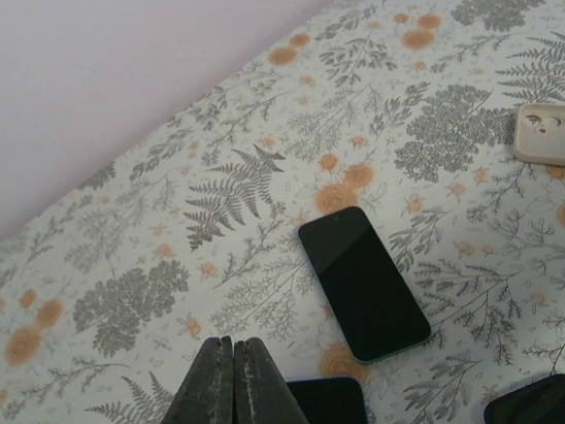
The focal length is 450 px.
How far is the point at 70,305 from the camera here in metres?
0.457

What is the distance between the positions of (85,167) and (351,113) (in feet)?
1.141

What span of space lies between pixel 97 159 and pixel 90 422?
32.5cm

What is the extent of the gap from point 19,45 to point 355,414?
465 millimetres

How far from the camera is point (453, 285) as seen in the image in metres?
0.420

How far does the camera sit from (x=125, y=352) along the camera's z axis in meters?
0.421

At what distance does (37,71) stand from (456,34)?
1.703ft

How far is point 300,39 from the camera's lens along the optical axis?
65.3cm

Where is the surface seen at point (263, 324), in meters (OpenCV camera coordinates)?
(-0.019, 0.105, 0.421)

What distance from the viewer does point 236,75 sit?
0.631 meters

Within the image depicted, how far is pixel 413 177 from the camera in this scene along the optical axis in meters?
0.490

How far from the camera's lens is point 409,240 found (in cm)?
44.9

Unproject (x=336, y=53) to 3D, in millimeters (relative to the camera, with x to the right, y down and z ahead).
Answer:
(72, -219, 623)

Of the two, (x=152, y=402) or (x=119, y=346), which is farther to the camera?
(x=119, y=346)

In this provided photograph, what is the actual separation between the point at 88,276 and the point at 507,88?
1.712 ft

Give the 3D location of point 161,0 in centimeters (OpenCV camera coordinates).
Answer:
(-14.2, -24.8, 50.2)

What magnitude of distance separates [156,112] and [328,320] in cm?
36.3

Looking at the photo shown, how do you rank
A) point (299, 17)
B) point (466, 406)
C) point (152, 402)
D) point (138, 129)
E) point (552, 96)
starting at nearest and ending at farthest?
point (466, 406)
point (152, 402)
point (552, 96)
point (138, 129)
point (299, 17)

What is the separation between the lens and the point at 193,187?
52.5 centimetres

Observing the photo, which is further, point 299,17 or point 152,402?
point 299,17

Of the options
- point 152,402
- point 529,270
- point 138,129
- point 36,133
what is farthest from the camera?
point 138,129

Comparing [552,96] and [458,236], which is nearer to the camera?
[458,236]

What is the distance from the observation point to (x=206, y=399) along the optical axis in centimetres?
6.5
